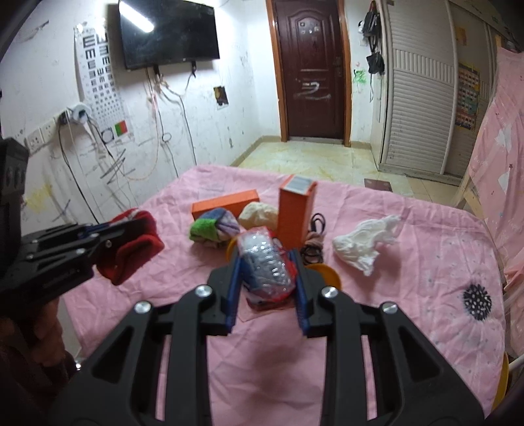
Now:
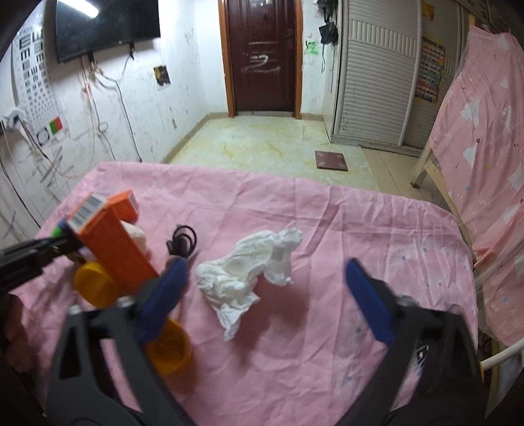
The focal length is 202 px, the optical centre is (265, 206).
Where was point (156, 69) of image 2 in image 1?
[215, 89]
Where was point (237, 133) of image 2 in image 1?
[290, 157]
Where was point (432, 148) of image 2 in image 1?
[471, 176]
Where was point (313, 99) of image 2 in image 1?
[362, 127]
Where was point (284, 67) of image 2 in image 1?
[334, 94]
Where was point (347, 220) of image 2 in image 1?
[416, 218]
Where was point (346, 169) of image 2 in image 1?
hidden
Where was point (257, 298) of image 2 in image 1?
[378, 254]
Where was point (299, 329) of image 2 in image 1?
[397, 279]
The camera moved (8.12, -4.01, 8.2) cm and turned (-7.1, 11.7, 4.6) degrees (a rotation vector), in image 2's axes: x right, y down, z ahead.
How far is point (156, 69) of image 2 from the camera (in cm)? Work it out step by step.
Same point in image 1: (215, 89)
Lens distortion: too large to triangulate
Depth ≈ 121.0 cm
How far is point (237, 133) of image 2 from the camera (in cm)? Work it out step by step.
Same point in image 1: (290, 157)
Lens distortion: small
Corrected for the turn = (290, 157) rotated by (7.1, -11.7, -4.6) degrees = (244, 129)
Parallax in x = 244 - 237 = 7 px, too small to triangulate
Depth ≈ 204.6 cm
